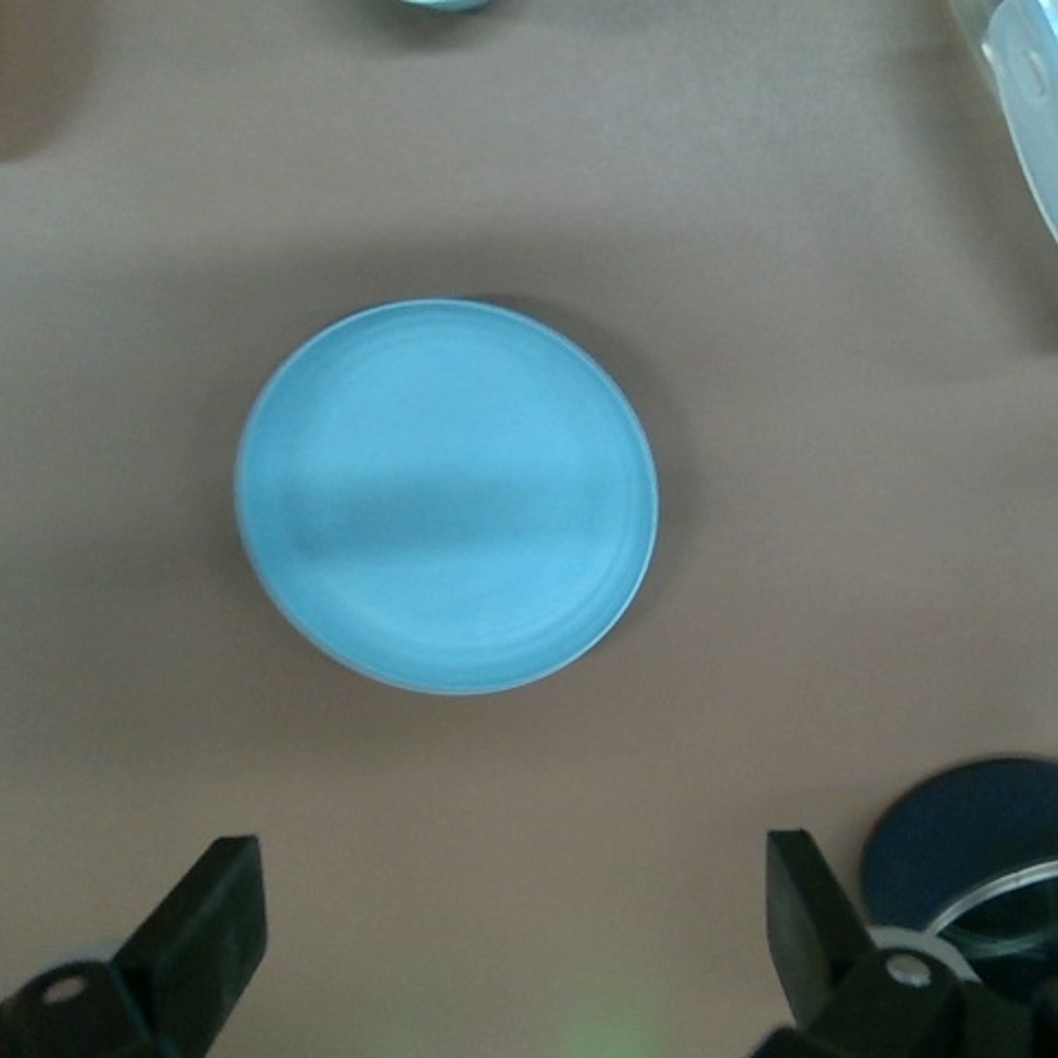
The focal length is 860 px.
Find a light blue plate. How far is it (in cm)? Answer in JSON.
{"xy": [448, 479], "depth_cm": 41.9}
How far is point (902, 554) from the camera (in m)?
0.437
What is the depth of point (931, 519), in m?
0.429
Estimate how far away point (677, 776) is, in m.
0.493
